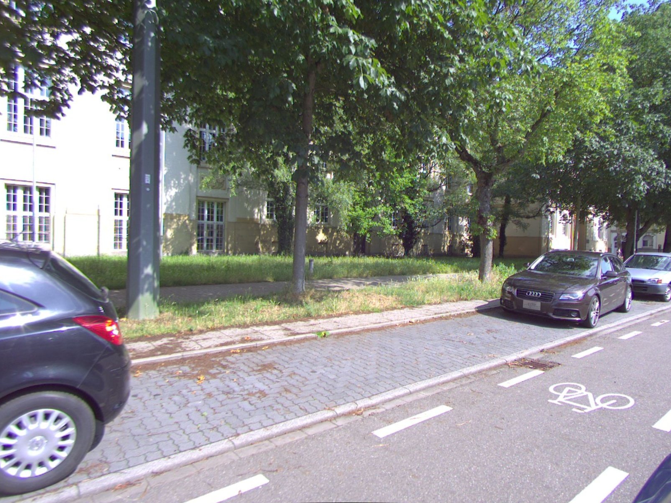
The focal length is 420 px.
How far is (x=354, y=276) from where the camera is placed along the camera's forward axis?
566 inches

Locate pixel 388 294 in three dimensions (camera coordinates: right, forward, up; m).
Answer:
(1.32, 10.42, -1.02)

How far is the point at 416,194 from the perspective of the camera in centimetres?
3323

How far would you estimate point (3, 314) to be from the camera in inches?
99.5

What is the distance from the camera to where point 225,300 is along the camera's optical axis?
8.58 meters

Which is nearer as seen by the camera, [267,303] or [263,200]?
[267,303]

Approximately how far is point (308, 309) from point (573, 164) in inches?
683

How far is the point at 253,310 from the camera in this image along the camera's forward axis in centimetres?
773

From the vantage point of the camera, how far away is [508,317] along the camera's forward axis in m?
8.44

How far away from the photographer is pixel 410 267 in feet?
54.4

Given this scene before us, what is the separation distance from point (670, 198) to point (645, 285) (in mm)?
9974

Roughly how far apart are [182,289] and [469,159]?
31.1ft

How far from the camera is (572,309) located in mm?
7709

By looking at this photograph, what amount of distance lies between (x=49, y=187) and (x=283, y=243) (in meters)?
11.9

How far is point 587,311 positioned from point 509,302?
1.37 m

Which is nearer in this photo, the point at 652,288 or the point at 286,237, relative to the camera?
the point at 652,288

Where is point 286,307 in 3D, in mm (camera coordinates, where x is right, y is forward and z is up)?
(-957, 8147, -1041)

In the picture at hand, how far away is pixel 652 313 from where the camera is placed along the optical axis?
9.72 m

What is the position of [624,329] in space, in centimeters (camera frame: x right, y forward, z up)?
(550, 778, -144)

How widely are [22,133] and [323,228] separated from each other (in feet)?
60.9

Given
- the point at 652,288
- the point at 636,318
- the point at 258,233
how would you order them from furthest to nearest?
the point at 258,233 > the point at 652,288 > the point at 636,318

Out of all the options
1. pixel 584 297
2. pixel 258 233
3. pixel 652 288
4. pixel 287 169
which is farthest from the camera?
pixel 258 233

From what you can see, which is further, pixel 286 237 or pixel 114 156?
pixel 286 237
